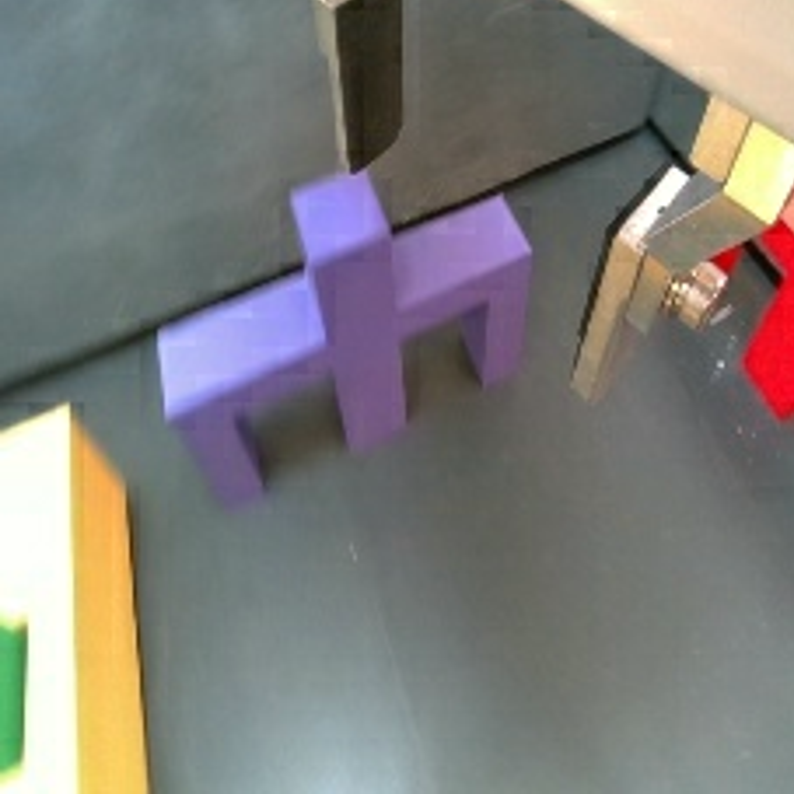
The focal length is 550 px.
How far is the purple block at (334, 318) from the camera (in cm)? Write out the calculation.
Physical size ≈ 15.5 cm
Edges: (165, 406), (517, 225)
Size in pixels = √((517 - 165)² + (406 - 225)²) = 396 px
Distance from the camera = focal length · physical size / size in pixels = 550 · 15.5 / 396 = 21.5 cm
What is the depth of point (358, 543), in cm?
24.9
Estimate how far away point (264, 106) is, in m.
0.304
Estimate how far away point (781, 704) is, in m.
0.214
